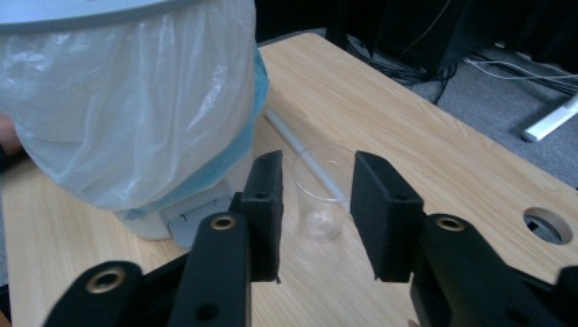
Query: what depth is the cup seen at <321, 205> at
Measure in millimeters.
Result: 355 mm
Query: How far is the thin white straw seen at <300, 146> from where the picture was taken, in millimeters?
Result: 423 mm
Query: what depth is the spot at <236, 265> at
Measure in millimeters.
Result: 58 mm
Query: What is the distance between the spot at <236, 265> and the cup seen at <321, 205>, measured point to point, in millimeters?
Result: 302 mm
